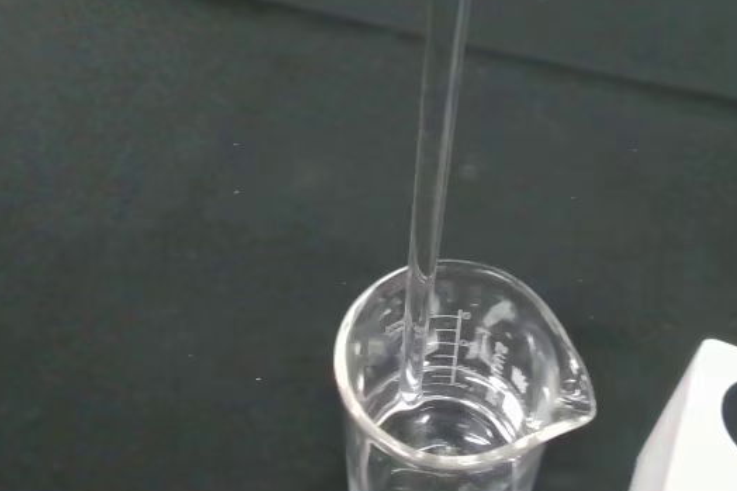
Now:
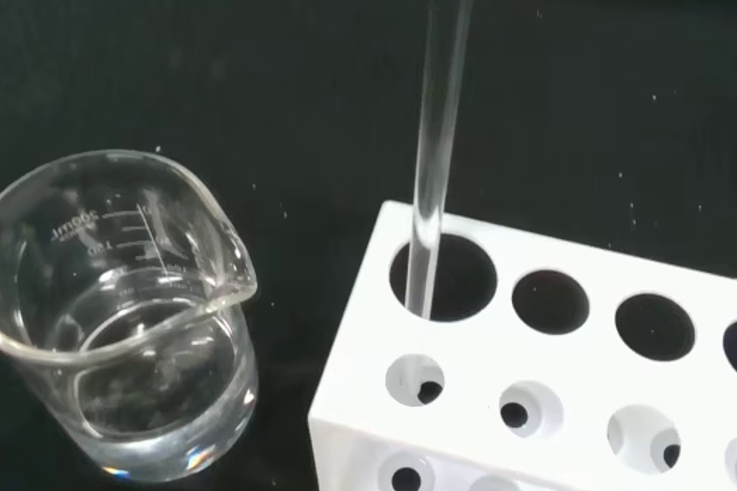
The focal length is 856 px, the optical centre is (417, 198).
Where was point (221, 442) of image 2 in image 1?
out of view
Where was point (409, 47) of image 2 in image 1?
[650, 165]
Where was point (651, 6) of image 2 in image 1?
out of view
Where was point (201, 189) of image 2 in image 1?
[543, 307]
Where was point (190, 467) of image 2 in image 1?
out of view
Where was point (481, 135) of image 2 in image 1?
[727, 262]
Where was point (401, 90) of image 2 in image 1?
[644, 207]
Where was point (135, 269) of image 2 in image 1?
[432, 366]
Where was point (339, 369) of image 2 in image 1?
out of view
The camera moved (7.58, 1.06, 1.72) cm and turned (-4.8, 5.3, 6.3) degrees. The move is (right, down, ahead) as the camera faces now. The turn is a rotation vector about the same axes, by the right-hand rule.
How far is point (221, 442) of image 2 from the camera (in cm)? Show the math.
Match in image 1: out of view, so can't triangulate
Estimated depth ≈ 28.9 cm
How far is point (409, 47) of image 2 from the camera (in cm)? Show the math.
Match in image 1: (650, 165)
Lens distortion: small
Corrected for the turn = (650, 165) rotated by (4.8, -5.3, -6.3) degrees = (560, 73)
Parallax in x = 560 − 409 = 151 px
Pixels from centre = 560 − 417 = 143 px
Depth = (focal length × move right − pixels from centre × move ahead) ÷ parallax = (856 × 7.58 − 143 × 1.72) ÷ 151 = (6488.48 − 245.96) ÷ 151 = 6242.52 ÷ 151 = 41.3 cm
